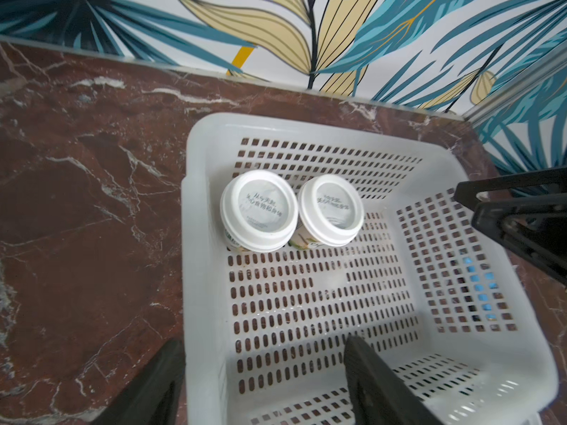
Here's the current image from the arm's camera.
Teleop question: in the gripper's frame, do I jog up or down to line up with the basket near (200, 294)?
down
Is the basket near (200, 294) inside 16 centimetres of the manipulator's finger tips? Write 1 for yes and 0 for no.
1
